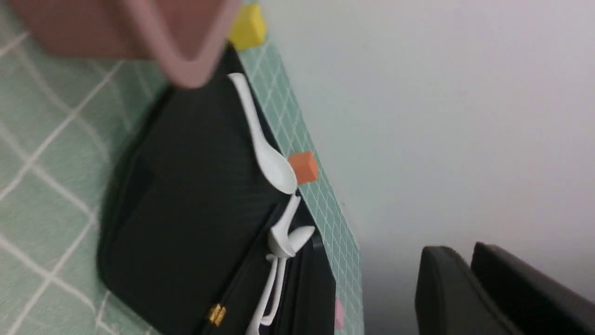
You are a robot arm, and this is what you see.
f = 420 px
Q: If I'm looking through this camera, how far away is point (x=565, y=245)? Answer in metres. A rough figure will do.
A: 0.93 metres
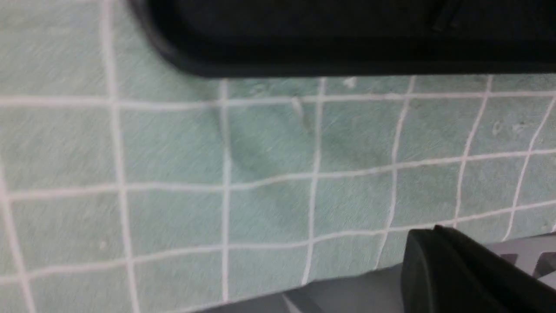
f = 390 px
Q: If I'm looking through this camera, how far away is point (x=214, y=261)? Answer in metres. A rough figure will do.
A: 0.22 metres
